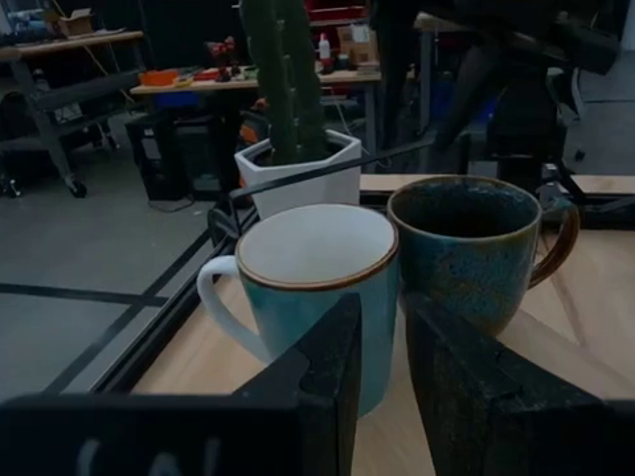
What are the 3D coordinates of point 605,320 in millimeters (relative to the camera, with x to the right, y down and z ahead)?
(269, 78, 377)

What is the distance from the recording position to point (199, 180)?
111.75 inches

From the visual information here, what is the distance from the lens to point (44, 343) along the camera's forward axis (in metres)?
1.793

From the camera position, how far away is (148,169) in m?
2.898

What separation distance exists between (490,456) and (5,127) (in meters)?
3.997

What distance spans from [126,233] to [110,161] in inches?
60.21

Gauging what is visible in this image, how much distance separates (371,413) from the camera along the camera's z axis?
10.83 inches

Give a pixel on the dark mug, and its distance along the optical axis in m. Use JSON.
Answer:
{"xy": [474, 245], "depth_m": 0.246}

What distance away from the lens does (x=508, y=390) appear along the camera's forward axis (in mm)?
58

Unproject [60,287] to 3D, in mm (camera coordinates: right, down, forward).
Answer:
(-1239, 241, 2156)

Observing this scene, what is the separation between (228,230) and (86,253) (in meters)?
2.174

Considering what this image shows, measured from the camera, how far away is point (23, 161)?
342.3 centimetres

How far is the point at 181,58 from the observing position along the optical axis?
337.4 cm

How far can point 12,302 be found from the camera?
6.845 feet

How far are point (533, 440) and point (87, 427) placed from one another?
0.046 metres

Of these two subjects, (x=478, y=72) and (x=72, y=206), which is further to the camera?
(x=72, y=206)

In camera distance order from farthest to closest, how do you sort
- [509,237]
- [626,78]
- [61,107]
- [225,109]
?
[626,78]
[61,107]
[225,109]
[509,237]
